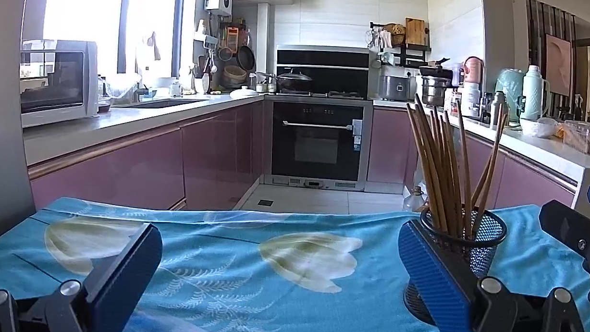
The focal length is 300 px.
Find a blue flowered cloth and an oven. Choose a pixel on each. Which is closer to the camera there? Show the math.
Blue flowered cloth: at (266, 330), depth ≈ 22.2 cm
Oven: at (317, 137), depth ≈ 244.2 cm
Comparison: 22.2 < 244.2
Answer: blue flowered cloth
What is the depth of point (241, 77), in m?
2.811
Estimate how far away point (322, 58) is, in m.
2.710
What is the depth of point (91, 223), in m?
0.362
